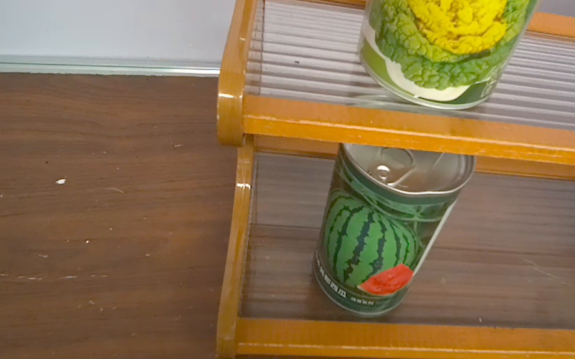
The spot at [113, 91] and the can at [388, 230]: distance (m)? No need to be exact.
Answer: I get 0.34 m.
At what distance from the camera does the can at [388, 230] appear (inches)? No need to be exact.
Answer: Somewhere near 9 in.
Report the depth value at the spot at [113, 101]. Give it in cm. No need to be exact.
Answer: 44 cm, roughly.
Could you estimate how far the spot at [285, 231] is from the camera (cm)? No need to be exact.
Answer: It's 34 cm away.
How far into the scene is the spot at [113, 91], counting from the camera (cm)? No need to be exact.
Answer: Approximately 45 cm.
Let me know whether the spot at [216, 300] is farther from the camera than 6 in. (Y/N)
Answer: Y
